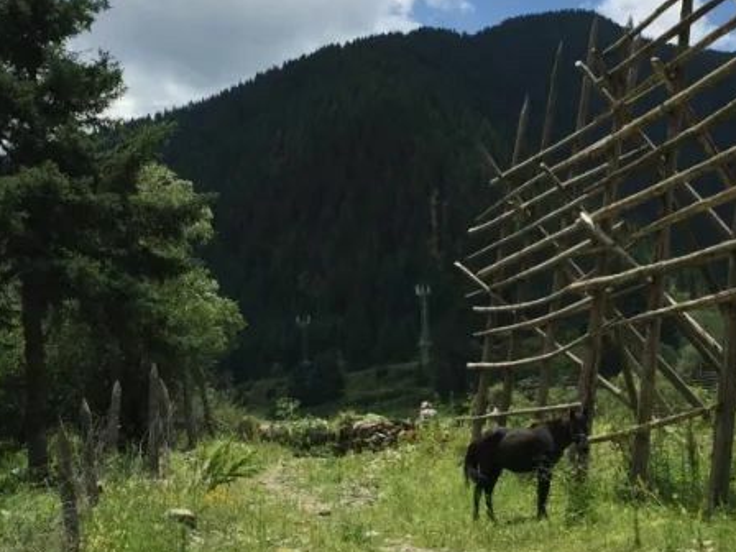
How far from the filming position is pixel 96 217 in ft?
76.1

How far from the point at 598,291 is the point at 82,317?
1359cm

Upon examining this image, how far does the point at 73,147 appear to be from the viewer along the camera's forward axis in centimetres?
2331

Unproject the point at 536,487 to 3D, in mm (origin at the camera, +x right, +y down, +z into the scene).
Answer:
(2492, 3128, 14982)

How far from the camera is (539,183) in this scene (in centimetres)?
2319

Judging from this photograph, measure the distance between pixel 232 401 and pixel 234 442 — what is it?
13221 millimetres

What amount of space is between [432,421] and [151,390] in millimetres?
10411

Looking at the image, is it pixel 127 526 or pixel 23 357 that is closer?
pixel 127 526

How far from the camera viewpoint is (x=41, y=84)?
922 inches

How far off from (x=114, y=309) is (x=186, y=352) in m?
3.11

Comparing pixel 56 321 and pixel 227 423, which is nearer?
pixel 56 321

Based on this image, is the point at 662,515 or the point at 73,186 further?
the point at 73,186

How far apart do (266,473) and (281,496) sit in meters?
4.51

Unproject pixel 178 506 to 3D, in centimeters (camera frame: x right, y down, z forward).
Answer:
(-262, 323, 1440)

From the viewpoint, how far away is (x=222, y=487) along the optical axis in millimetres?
18208

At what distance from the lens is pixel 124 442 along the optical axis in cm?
2765

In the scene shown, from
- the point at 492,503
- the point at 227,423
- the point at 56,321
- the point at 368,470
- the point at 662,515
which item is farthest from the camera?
the point at 227,423

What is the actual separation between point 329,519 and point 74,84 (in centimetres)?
1290

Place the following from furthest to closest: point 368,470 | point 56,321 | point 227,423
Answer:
1. point 227,423
2. point 56,321
3. point 368,470

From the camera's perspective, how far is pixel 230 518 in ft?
47.3

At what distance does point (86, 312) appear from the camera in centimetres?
2338

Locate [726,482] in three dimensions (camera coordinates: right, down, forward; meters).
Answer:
(4.13, 2.38, 11.55)

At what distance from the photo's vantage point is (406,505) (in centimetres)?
1546
